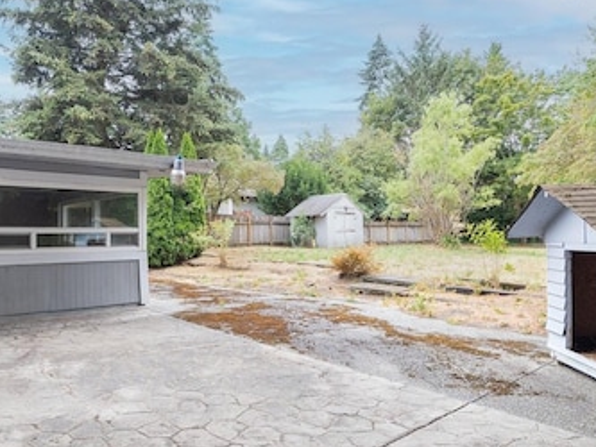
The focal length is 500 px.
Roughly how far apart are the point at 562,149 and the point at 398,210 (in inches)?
421

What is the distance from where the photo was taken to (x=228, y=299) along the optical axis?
833 centimetres

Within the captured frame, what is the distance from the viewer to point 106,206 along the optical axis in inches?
270

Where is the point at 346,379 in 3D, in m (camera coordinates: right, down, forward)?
(0.35, 1.27, 4.20)

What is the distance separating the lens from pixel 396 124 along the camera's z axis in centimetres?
3050

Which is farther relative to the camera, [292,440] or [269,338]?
[269,338]

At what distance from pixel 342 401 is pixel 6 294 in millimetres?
4506

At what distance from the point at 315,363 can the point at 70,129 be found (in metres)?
13.3

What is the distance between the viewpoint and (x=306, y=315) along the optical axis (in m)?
7.09

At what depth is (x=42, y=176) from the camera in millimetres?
6072

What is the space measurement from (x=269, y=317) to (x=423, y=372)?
2.72 metres

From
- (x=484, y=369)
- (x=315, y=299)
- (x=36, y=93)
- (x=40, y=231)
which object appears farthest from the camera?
(x=36, y=93)

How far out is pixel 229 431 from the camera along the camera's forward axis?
3060 mm

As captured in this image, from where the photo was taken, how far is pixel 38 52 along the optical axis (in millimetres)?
14621

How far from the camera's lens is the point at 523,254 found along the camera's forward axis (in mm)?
17106

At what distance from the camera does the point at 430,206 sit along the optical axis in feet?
69.9

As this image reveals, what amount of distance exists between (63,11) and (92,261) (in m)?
12.2

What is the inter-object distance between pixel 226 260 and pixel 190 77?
22.3 feet

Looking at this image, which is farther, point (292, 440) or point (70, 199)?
point (70, 199)

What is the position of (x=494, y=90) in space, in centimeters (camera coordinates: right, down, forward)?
(890, -627, 2519)

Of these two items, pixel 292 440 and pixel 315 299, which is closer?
pixel 292 440

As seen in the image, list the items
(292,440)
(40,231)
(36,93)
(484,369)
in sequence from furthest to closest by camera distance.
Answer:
(36,93)
(40,231)
(484,369)
(292,440)

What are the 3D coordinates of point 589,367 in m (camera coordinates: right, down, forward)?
(2.31, 1.17, 4.56)
